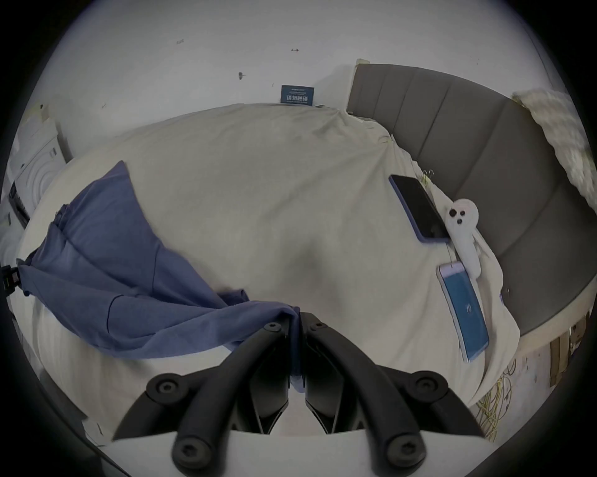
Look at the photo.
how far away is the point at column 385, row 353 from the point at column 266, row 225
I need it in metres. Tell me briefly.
Looks like 0.200 m.
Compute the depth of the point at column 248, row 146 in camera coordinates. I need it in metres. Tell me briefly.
0.351 m.
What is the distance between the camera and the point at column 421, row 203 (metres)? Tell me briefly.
Depth: 0.276 m.
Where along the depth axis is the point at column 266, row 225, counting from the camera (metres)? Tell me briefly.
The depth is 0.219 m.
